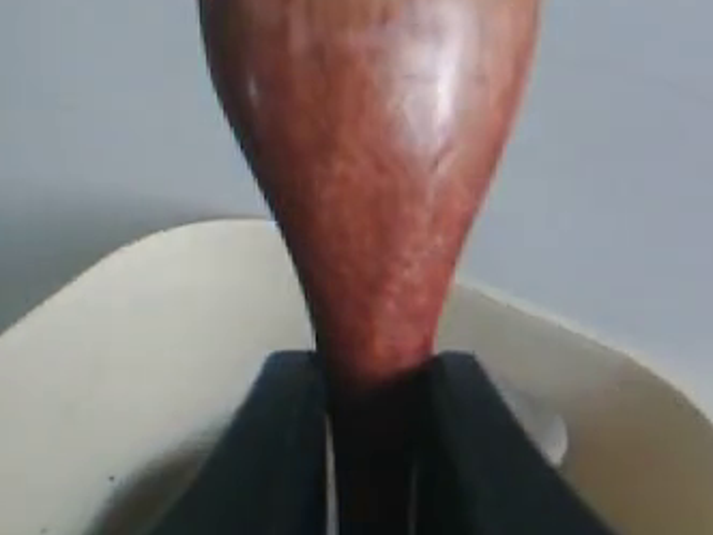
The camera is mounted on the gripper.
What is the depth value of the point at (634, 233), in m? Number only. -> 0.258
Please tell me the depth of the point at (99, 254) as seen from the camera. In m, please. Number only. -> 0.350
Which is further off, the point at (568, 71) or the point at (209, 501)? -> point at (568, 71)
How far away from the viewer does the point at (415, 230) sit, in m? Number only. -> 0.098
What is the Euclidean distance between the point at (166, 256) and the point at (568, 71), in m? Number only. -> 0.122
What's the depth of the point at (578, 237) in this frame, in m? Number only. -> 0.267
